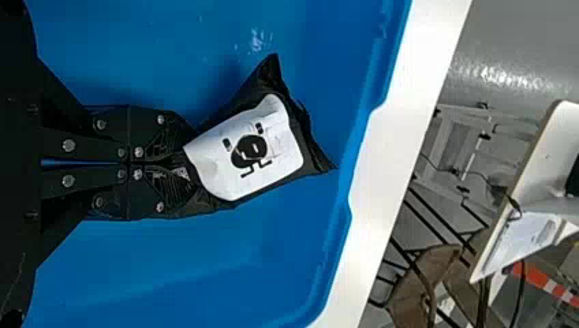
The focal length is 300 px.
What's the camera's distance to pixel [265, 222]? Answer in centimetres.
29.0 cm
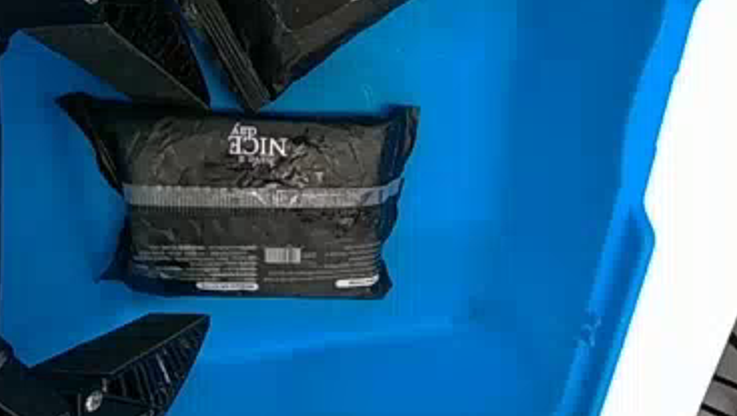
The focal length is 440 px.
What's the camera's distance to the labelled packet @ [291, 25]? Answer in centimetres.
15.0 cm
